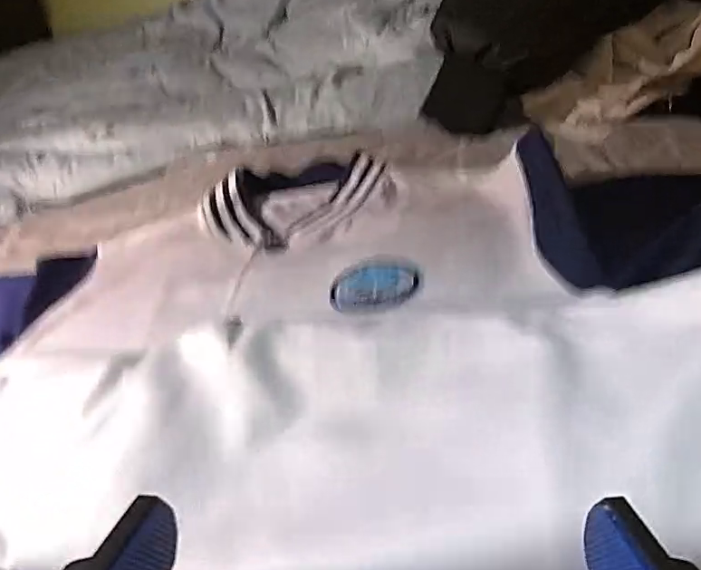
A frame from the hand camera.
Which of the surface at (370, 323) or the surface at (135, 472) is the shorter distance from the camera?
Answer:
The nearer one is the surface at (135, 472).
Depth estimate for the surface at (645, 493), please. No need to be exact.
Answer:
Approximately 6 in.
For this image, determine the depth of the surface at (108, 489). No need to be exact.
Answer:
Looks like 9 in.
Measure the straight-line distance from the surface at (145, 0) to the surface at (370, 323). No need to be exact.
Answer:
41 in or so.
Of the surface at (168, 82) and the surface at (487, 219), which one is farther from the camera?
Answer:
The surface at (168, 82), I'd say.
